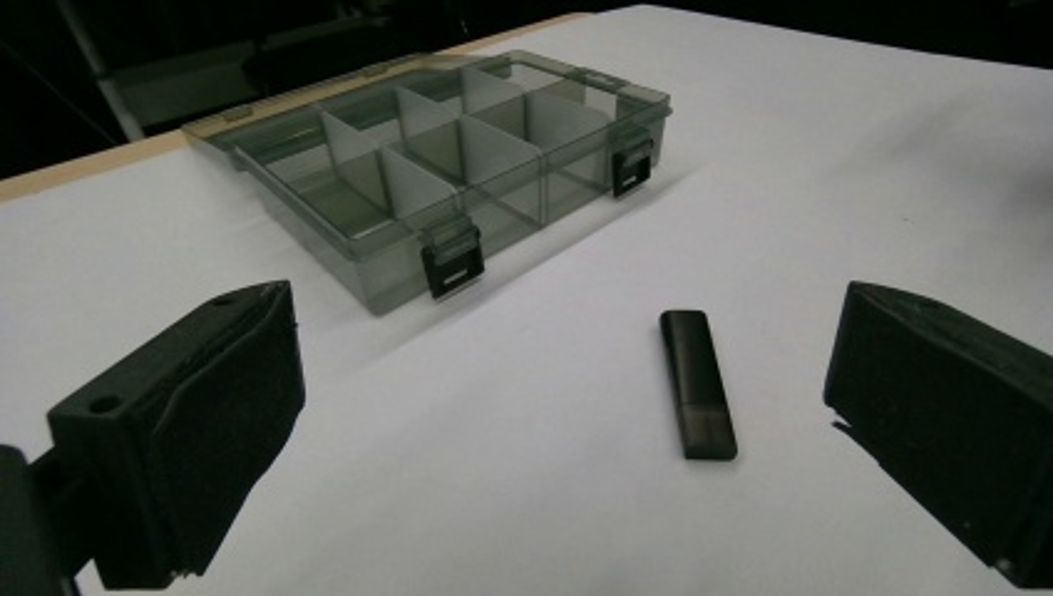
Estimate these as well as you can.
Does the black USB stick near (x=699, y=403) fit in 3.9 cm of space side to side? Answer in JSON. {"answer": true}
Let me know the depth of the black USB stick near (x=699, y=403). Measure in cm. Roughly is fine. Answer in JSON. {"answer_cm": 18}
